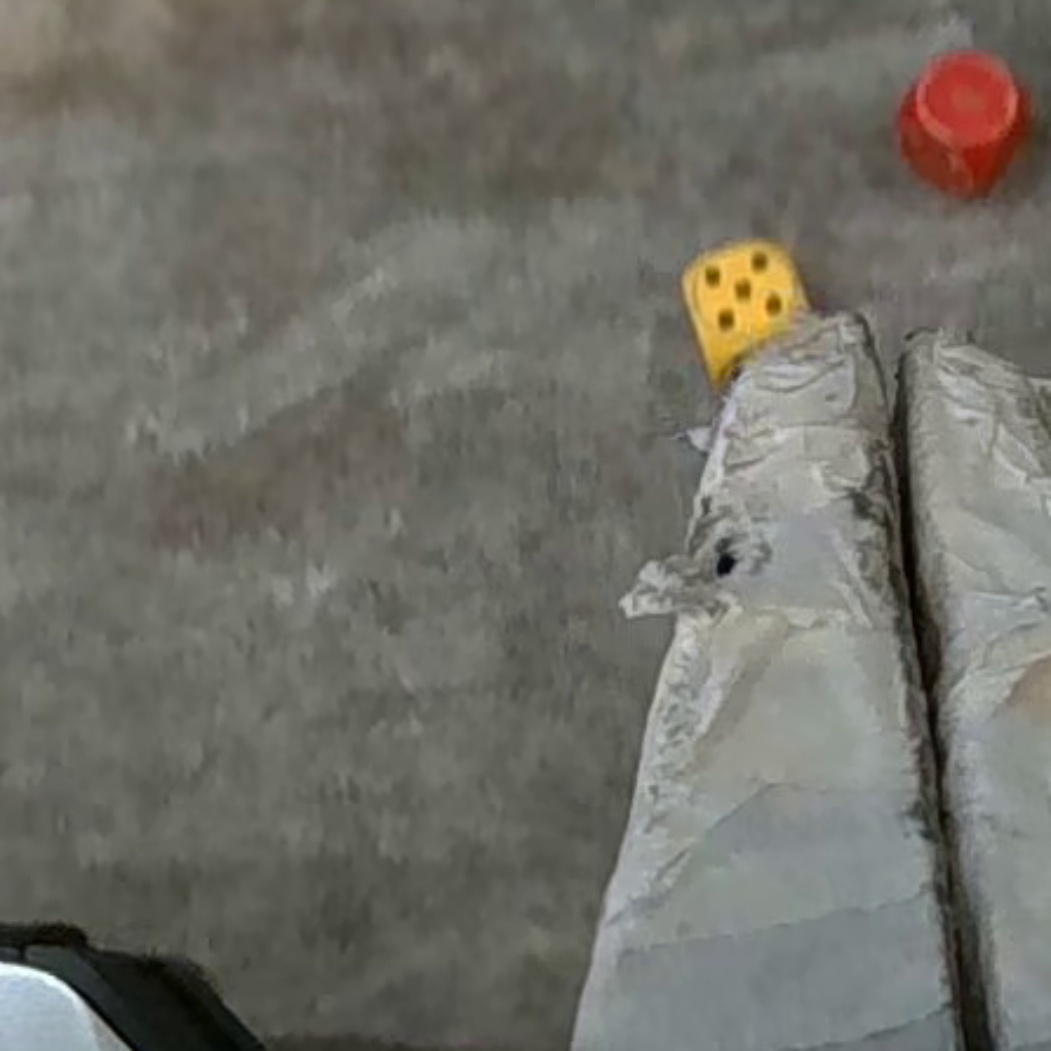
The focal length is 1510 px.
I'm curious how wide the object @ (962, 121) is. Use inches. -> 2.3
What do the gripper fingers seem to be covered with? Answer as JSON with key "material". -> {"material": "tape"}
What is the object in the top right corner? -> It is a small red object with a round, flat top.
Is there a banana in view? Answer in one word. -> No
